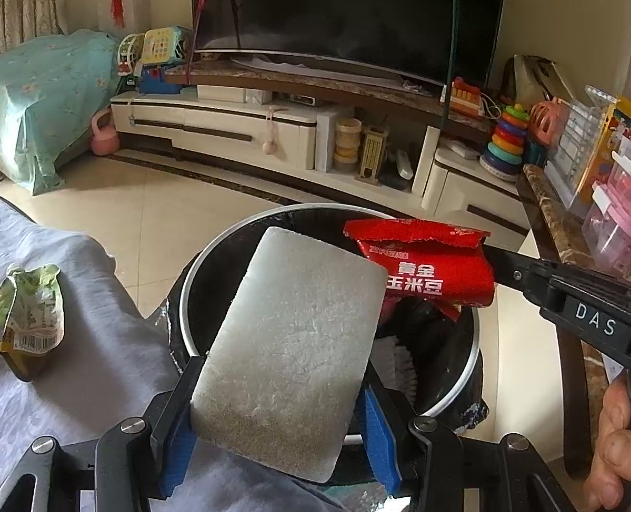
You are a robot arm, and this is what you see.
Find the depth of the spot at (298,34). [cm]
98.4
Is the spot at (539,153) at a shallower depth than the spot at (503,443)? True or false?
false
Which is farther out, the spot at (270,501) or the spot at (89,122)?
spot at (89,122)
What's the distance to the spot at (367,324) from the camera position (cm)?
10.8
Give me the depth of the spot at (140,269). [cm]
86.1
